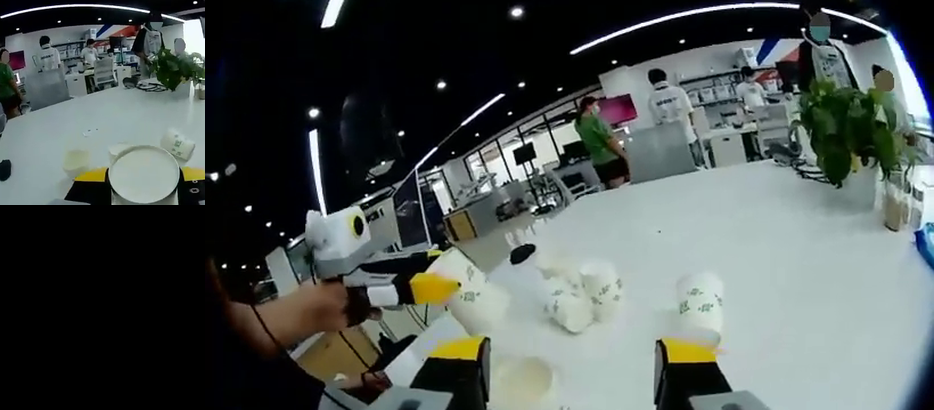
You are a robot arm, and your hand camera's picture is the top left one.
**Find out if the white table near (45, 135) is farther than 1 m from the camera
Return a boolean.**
False

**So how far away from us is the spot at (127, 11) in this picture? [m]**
Roughly 5.026 m from the viewpoint.

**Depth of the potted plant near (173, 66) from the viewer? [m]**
0.682 m.

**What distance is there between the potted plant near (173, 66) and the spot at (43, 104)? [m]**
Roughly 1.319 m.

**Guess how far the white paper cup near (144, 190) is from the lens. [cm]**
Roughly 7.6 cm from the viewpoint.

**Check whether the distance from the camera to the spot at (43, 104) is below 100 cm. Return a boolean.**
False

